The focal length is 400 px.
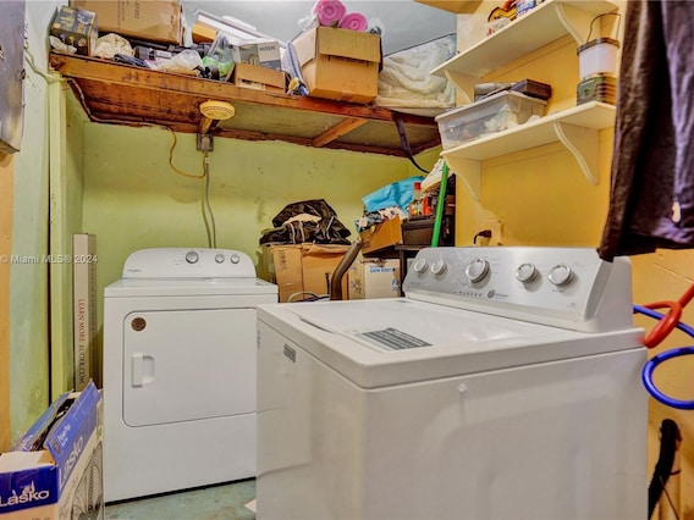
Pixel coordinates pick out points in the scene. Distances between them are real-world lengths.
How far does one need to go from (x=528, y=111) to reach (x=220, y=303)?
1499mm

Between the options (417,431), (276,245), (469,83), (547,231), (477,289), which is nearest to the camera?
(417,431)

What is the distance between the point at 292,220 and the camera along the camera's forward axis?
2637 mm

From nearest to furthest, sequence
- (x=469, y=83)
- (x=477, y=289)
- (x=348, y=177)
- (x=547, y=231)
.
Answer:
(x=477, y=289), (x=547, y=231), (x=469, y=83), (x=348, y=177)

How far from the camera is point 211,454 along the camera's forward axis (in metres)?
1.86

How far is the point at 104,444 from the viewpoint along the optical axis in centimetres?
171

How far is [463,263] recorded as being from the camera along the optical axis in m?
1.26

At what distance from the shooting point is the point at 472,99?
5.74 feet

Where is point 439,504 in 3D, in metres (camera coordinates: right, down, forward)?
(0.15, 0.41, 0.69)

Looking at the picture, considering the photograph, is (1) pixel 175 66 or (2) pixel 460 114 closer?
(2) pixel 460 114

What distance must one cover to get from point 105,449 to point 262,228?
163cm

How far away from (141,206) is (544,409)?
100 inches

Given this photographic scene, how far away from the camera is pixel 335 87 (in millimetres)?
2030

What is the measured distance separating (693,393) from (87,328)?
2.41 meters

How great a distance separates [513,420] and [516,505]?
0.16 meters

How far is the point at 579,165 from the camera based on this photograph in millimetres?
1324

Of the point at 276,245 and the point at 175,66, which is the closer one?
the point at 175,66

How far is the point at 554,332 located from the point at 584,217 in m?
0.65

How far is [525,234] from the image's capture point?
1579 millimetres

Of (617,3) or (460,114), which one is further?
(460,114)

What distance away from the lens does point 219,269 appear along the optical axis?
92.3 inches

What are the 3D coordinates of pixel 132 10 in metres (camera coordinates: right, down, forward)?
(-1.03, -1.19, 1.88)

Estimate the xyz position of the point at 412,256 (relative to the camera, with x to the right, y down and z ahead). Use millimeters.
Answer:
(309, -15, 1929)
